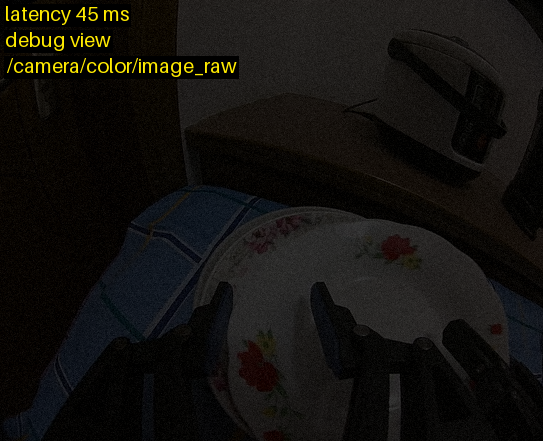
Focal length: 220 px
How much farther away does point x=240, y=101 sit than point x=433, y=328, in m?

About 0.256 m.

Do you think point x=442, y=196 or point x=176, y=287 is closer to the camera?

Point x=176, y=287.

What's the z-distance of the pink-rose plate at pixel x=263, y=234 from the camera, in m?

About 0.155 m.

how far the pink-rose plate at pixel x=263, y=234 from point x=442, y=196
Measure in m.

About 0.220 m.

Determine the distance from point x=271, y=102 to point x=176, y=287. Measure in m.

About 0.407 m.

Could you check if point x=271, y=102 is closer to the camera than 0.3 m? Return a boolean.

False

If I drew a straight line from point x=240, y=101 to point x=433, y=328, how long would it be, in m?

About 0.423 m.

